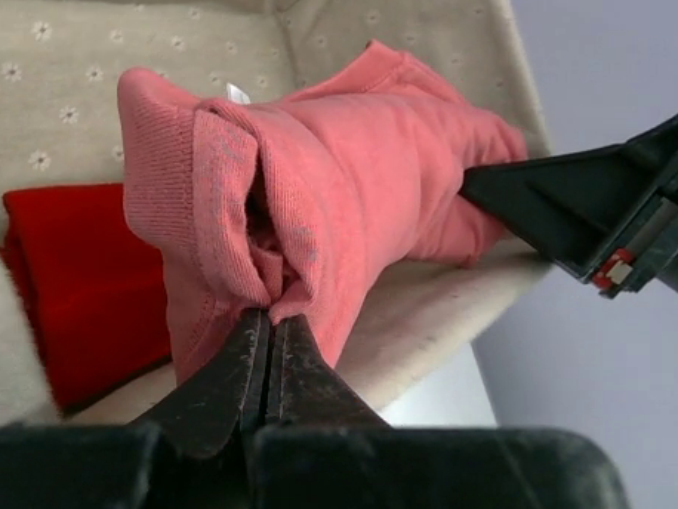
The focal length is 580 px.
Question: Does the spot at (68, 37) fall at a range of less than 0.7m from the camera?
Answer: yes

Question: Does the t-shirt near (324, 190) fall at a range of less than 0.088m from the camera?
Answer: no

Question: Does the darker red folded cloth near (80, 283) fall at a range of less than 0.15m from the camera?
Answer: no

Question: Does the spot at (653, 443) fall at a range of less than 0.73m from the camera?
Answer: yes

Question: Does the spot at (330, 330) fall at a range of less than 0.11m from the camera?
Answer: no

